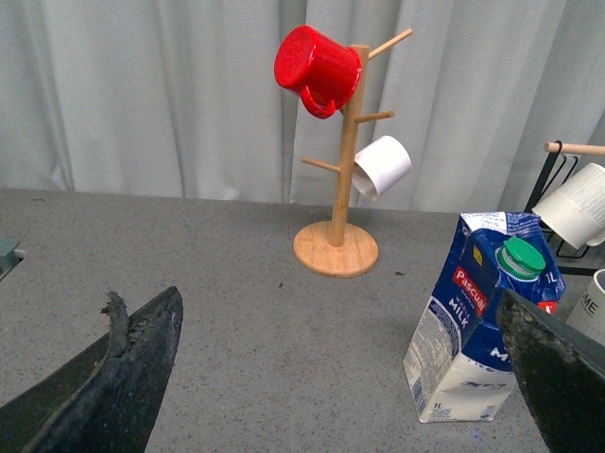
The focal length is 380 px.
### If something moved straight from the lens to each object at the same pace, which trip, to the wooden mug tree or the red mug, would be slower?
the wooden mug tree

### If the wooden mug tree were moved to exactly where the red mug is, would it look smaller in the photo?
no

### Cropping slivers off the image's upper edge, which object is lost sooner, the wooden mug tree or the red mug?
the red mug

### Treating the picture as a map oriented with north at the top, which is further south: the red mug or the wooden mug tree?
the wooden mug tree

